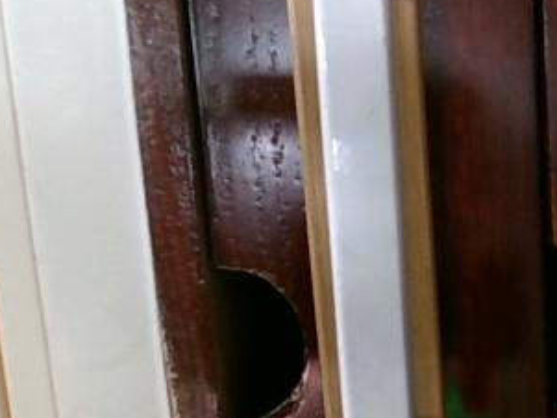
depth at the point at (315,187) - 17 centimetres.
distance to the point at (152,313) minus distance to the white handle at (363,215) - 5 centimetres.
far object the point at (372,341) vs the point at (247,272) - The point at (247,272).
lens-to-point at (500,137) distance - 16 centimetres.
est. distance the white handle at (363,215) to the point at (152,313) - 7 centimetres.
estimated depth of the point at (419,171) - 16 centimetres.
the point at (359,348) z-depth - 14 centimetres.
